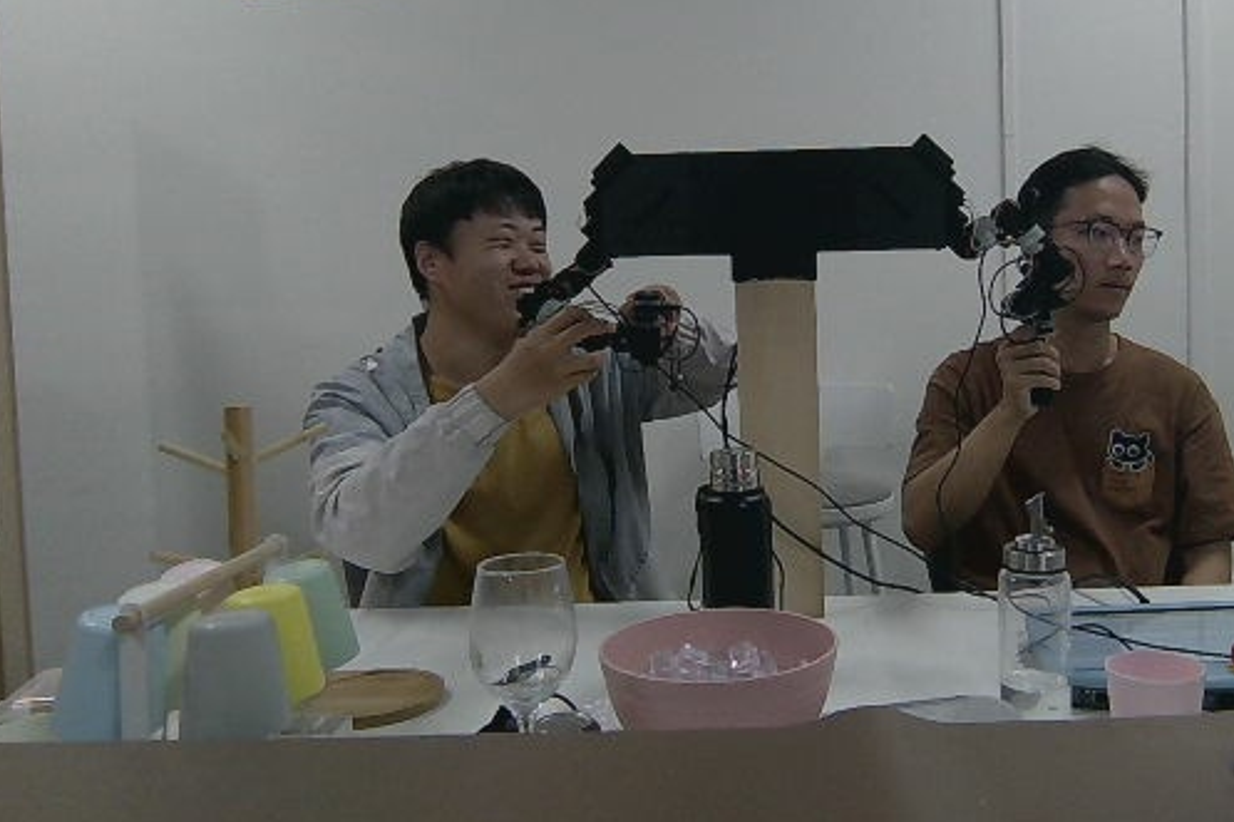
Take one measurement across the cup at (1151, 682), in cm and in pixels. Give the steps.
True size ≈ 7.0 cm
Edges: (1108, 682), (1202, 682)
Apparent size = 1202 - 1108 = 94 px
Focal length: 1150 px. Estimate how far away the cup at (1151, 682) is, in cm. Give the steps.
Distance from the camera = focal length × true size / apparent size = 1150 × 7.0 / 94 = 85.6 cm
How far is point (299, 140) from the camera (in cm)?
259.2
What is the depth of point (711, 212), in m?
1.330
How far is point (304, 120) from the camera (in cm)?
259.1
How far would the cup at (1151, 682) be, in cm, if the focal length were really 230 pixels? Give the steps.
Distance from the camera = focal length × true size / apparent size = 230 × 7.0 / 94 = 17.1 cm
